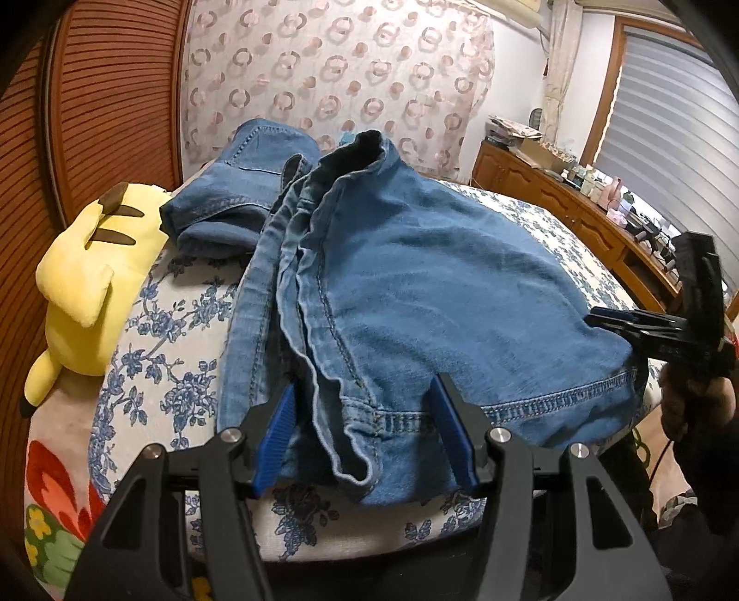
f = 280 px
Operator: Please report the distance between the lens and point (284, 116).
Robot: 160.4 centimetres
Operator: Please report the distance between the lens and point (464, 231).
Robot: 21.5 centimetres
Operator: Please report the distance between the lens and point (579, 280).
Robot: 33.1 centimetres
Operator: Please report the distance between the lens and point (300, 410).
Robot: 10.7 centimetres
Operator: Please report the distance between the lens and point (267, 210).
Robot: 19.4 centimetres
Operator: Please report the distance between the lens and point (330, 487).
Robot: 11.6 centimetres
